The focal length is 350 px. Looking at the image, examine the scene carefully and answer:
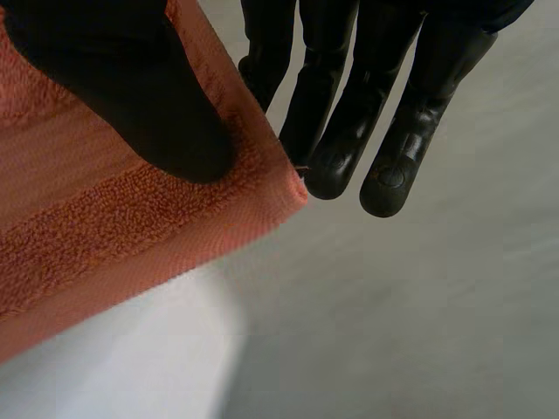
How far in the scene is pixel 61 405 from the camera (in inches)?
10.27

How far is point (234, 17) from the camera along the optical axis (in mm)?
521
